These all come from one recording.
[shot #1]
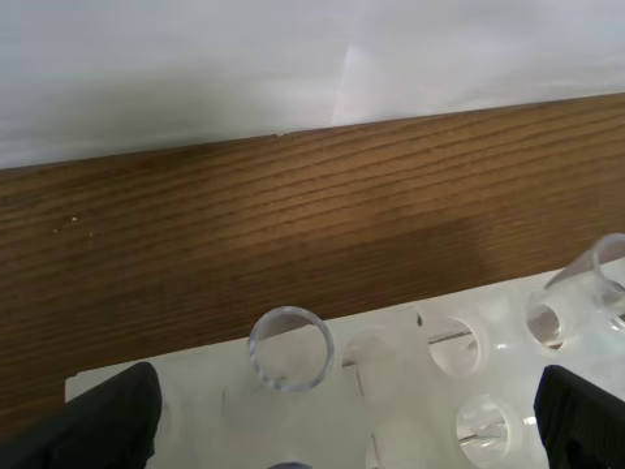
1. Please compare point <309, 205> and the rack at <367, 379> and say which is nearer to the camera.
the rack at <367, 379>
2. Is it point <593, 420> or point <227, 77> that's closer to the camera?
point <593, 420>
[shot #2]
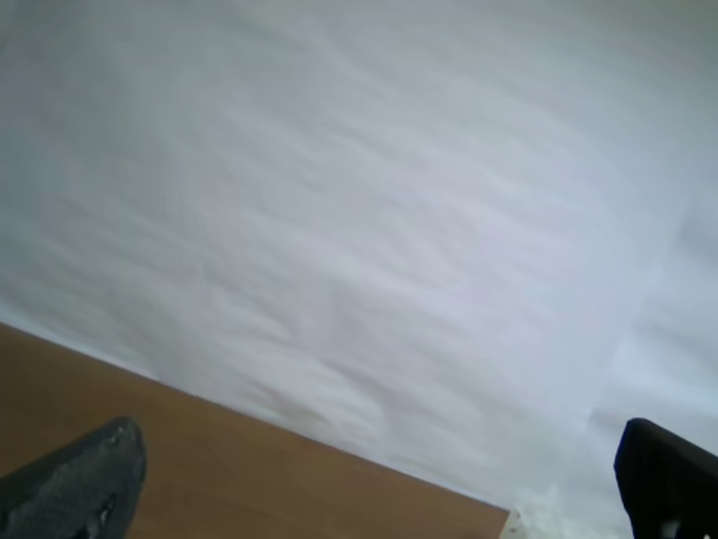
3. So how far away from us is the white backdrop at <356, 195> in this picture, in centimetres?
60.8 cm
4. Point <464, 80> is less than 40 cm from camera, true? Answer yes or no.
no
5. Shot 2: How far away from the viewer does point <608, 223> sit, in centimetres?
59.5 cm
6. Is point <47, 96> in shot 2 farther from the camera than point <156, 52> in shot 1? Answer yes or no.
yes
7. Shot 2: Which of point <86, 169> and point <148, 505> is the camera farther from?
point <86, 169>
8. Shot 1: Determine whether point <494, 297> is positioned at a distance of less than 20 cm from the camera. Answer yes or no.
yes
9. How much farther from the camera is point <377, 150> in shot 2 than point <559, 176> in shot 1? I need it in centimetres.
33.4 cm
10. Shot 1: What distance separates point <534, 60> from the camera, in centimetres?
25.2 cm
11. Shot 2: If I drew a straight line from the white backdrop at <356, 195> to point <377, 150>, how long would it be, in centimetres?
6.1 cm
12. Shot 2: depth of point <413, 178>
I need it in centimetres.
60.1 cm
